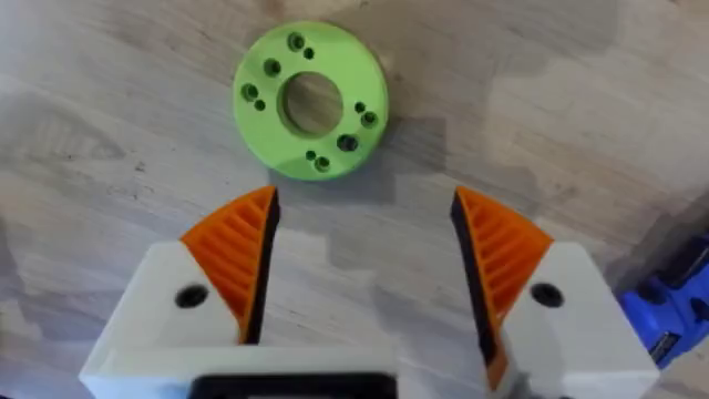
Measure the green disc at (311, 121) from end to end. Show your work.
Physical size ≈ 8.8 cm
Edges: (304, 21), (316, 179)
Apparent size = √((316 - 304)² + (179 - 21)²) = 158 px
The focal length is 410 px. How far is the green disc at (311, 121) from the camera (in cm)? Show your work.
Distance from the camera = focal length × physical size / apparent size = 410 × 8.8 / 158 = 22.8 cm
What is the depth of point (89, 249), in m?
0.286
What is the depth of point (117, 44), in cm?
23.9
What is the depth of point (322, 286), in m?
0.290
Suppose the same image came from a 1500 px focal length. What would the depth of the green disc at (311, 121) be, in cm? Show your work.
Distance from the camera = focal length × physical size / apparent size = 1500 × 8.8 / 158 = 83.5 cm
